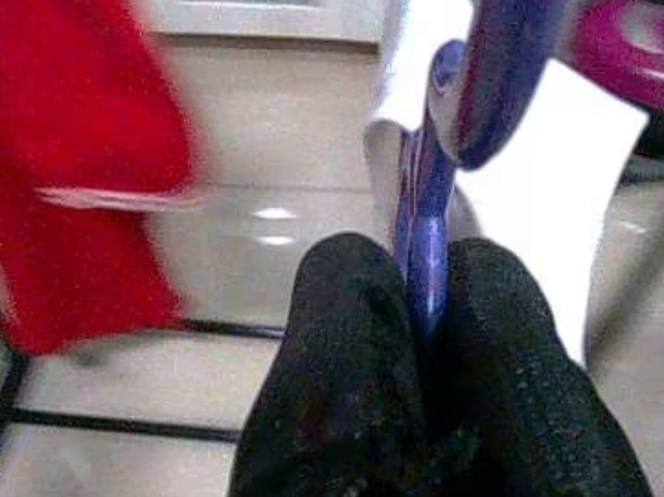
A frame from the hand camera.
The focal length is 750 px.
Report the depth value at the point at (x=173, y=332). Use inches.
Roughly 35.8 inches
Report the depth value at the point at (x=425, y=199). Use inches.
Roughly 3.3 inches
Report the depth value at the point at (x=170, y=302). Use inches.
Roughly 32.8 inches
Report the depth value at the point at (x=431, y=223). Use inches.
Roughly 3.3 inches
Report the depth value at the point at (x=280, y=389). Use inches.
Roughly 2.6 inches
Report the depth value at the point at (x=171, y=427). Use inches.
Roughly 33.0 inches
